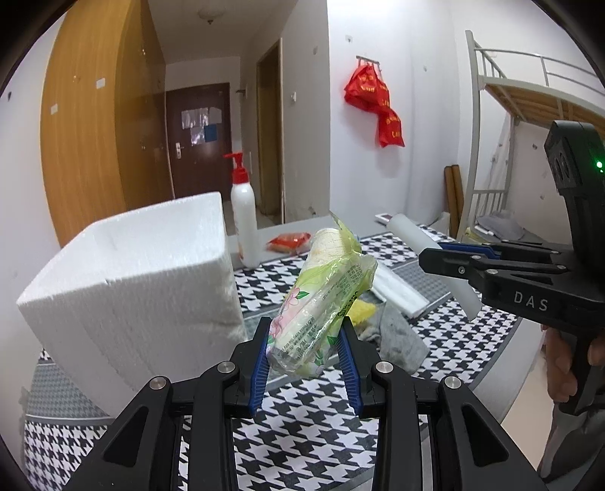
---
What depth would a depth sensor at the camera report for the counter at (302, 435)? Its depth is about 0.16 m.
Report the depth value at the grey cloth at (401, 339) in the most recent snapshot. About 0.24 m.
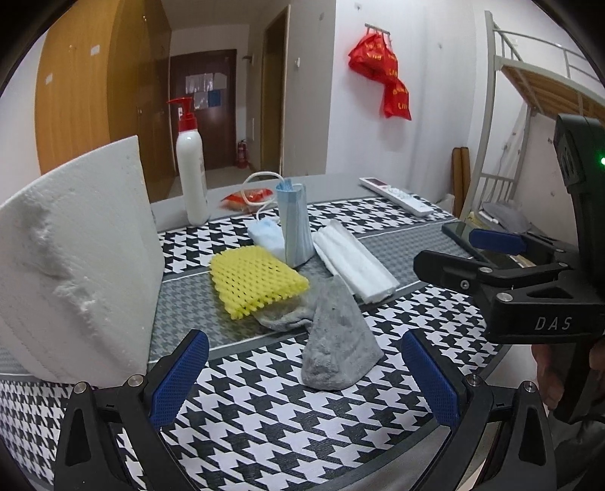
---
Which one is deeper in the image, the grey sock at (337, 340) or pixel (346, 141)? Probably pixel (346, 141).
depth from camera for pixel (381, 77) 1.01 m or so.
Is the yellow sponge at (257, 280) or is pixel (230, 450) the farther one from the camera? Farther: the yellow sponge at (257, 280)
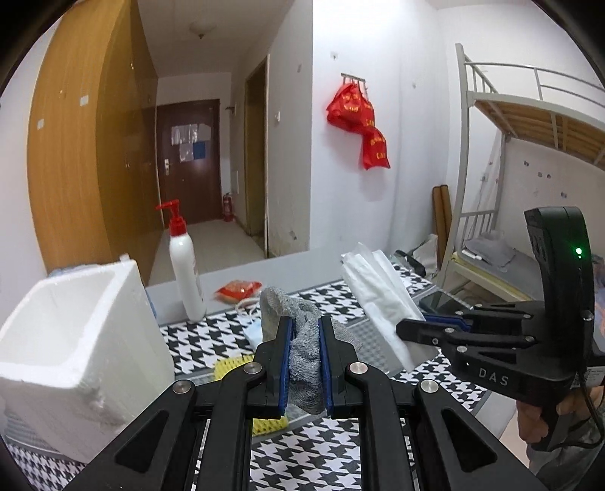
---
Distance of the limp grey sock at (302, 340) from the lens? About 0.11 m from the camera.
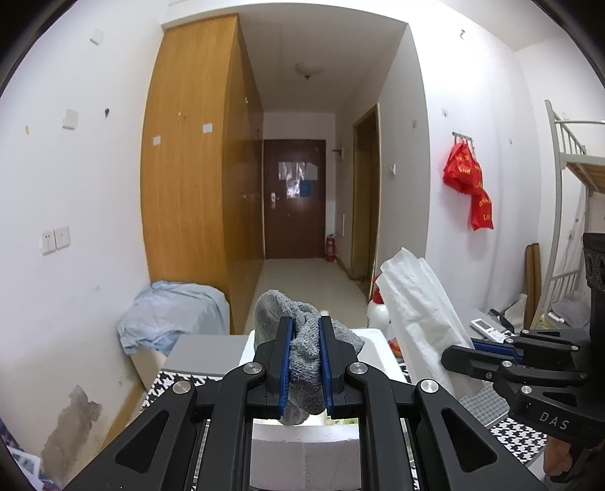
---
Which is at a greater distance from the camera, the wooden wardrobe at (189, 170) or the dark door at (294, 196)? The dark door is farther.
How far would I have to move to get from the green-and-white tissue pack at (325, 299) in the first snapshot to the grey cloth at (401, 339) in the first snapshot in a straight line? About 0.19 m apart.
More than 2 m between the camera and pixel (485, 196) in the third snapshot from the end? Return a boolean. False
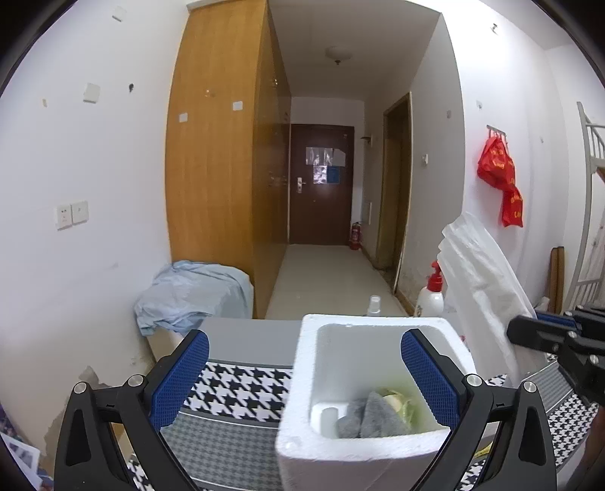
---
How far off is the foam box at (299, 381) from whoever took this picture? That's 0.17 m.
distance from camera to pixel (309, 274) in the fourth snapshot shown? The camera is 3.26 m from pixel (309, 274) in the fourth snapshot shown.
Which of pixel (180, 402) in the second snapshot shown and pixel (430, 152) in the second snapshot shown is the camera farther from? The farther one is pixel (430, 152) in the second snapshot shown.
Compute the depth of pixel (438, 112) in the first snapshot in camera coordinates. It's 1.53 m away.
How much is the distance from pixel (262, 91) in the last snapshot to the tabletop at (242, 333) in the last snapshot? I get 1.50 m.
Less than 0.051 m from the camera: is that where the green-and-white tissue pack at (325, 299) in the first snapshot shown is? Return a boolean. False
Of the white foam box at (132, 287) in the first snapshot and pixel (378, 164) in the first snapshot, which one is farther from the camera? Pixel (378, 164) in the first snapshot sits farther back.
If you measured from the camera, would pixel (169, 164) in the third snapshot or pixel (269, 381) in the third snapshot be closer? Pixel (269, 381) in the third snapshot is closer.
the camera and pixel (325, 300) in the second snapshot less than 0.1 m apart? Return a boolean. False
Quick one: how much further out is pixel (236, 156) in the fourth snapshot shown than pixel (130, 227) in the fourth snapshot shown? Approximately 0.45 m.
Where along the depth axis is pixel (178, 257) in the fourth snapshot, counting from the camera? Roughly 1.35 m.
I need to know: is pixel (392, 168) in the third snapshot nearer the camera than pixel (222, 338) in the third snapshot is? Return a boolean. False
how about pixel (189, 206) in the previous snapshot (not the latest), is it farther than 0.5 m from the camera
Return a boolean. True
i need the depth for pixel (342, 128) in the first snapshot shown It's 1.28 m away.
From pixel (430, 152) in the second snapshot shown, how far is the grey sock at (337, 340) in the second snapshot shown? That's roughly 2.00 m.
